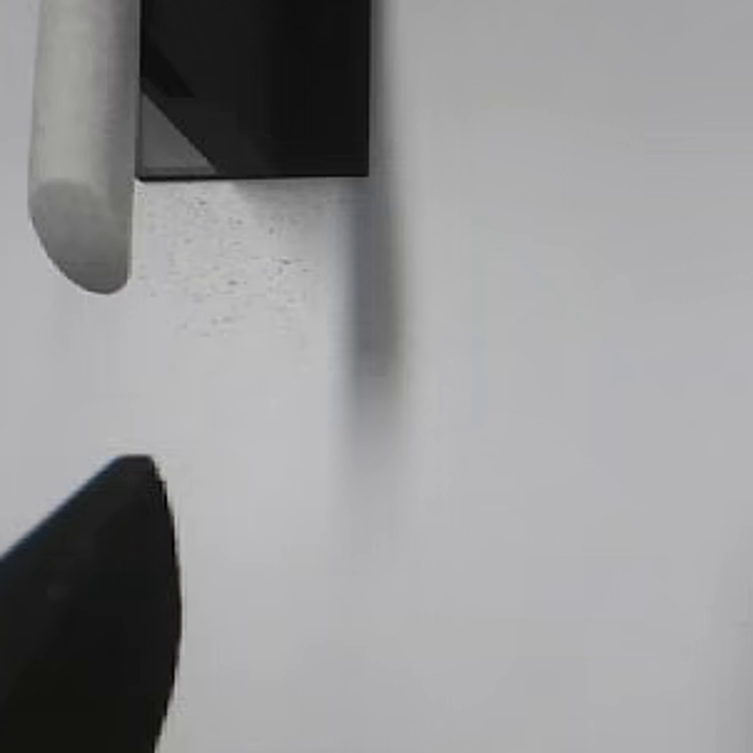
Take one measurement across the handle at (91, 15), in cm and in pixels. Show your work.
Real span ≈ 2.1 cm
Endpoints: (39, 12), (139, 18)
Span in pixels = sqrt((139 - 39)^2 + (18 - 12)^2) = 100 px
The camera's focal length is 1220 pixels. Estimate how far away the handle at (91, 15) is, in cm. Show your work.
Depth = focal length * real span / span in pixels = 1220 * 2.1 / 100 = 25.6 cm
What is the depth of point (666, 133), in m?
0.40
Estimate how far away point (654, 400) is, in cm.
38.0
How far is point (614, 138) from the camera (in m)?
0.40
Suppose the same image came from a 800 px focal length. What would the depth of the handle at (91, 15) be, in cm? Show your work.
Depth = focal length * real span / span in pixels = 800 * 2.1 / 100 = 16.8 cm
